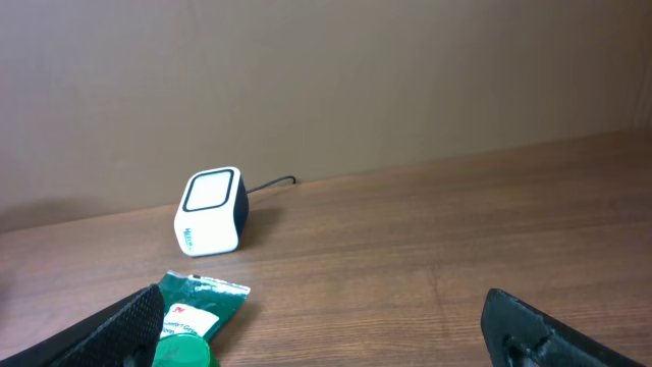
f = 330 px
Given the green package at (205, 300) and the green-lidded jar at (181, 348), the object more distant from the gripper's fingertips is the green package.
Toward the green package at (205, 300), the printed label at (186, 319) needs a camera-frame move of 0.8 centimetres to the right, 0.9 centimetres up and 2.8 centimetres forward.
